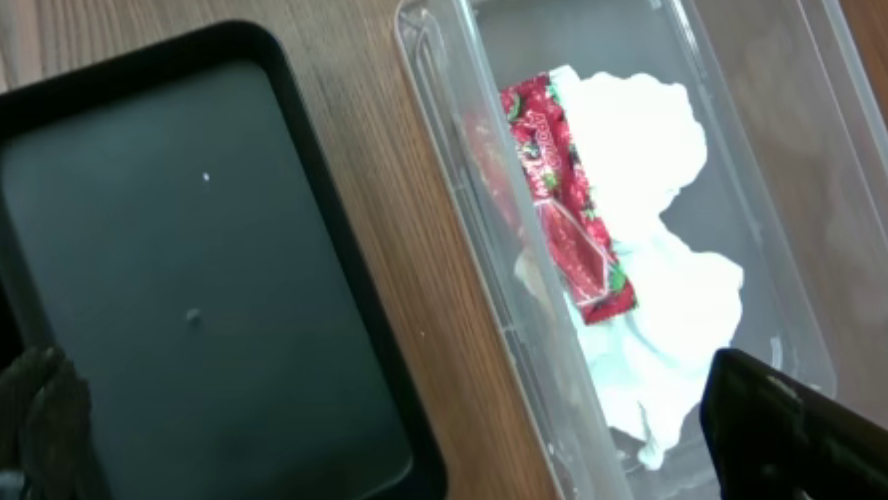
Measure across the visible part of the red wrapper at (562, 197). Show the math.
Physical span ≈ 13.5 cm
Endpoints: (518, 85), (609, 317)
Span in pixels = sqrt((609 - 518)^2 + (317 - 85)^2) = 249 px
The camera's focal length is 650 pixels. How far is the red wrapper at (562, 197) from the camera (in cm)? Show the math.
Depth = focal length * physical span / span in pixels = 650 * 13.5 / 249 = 35.2 cm
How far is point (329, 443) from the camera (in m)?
0.349
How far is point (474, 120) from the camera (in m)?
0.335
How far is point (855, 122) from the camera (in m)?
0.322
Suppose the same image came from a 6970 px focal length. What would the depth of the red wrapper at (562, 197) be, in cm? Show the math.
Depth = focal length * physical span / span in pixels = 6970 * 13.5 / 249 = 377.9 cm
